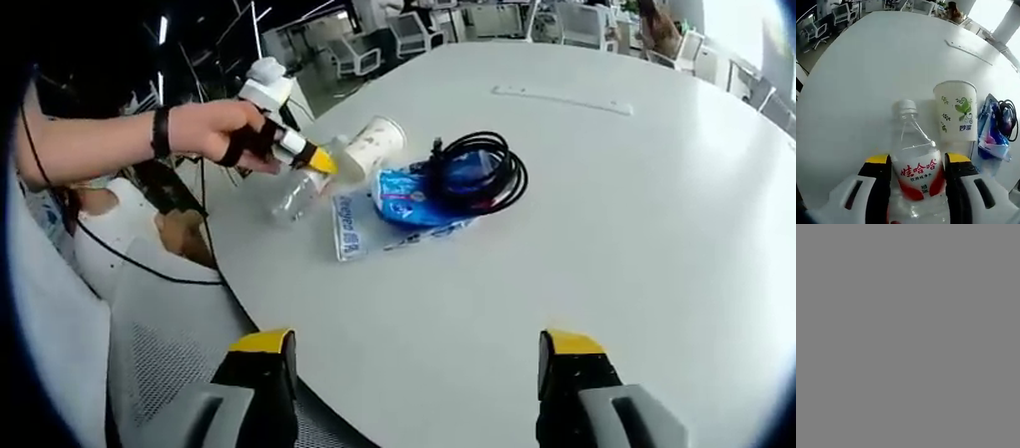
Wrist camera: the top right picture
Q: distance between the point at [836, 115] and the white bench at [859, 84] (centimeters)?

7.0 cm

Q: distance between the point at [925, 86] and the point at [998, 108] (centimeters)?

16.9 cm

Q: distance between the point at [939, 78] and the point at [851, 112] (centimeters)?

18.4 cm

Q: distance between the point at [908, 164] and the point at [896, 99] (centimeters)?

10.7 cm

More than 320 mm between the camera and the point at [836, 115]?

No

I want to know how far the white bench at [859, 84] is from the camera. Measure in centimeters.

16.3 cm

